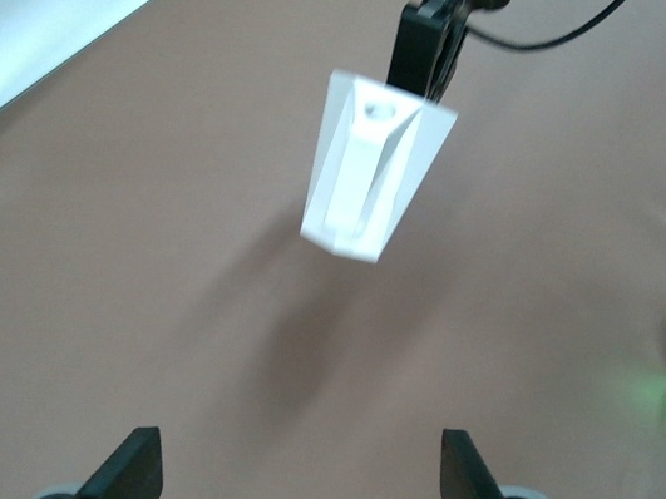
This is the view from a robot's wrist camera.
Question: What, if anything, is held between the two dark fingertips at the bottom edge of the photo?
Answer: Nothing is held between them; the gap is empty.

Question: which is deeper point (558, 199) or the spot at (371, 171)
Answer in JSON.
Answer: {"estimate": "point (558, 199)"}

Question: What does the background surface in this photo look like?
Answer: A plain, smooth brownish-beige surface

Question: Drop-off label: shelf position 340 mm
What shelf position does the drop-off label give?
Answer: The label gives a shelf position of 340 mm.

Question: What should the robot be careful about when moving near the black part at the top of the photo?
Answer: Avoid snagging or pulling the cable

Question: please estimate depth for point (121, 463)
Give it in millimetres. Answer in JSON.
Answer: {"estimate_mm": 122}

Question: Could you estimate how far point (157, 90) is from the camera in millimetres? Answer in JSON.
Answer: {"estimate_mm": 703}

